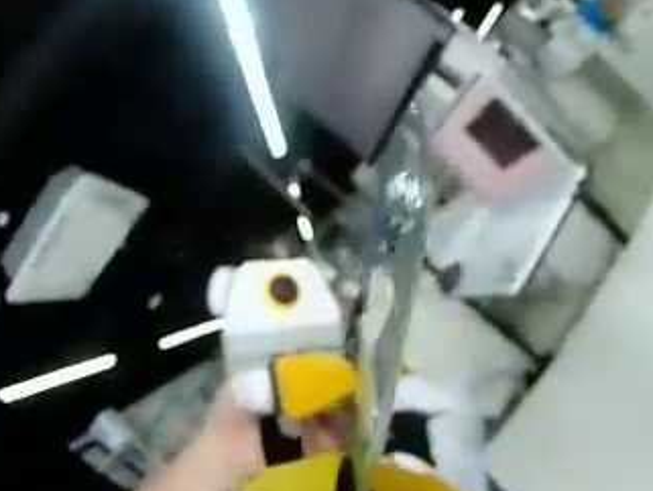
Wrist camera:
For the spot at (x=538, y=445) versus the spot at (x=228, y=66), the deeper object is the spot at (x=228, y=66).
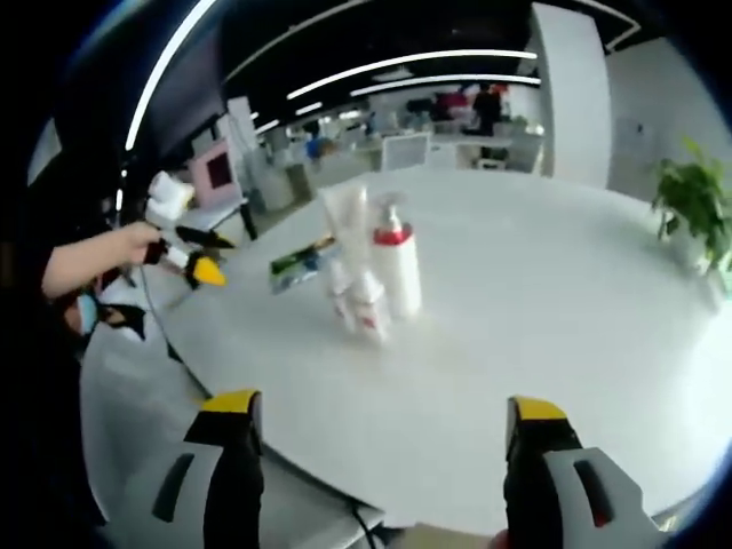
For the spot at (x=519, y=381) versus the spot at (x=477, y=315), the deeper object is the spot at (x=477, y=315).
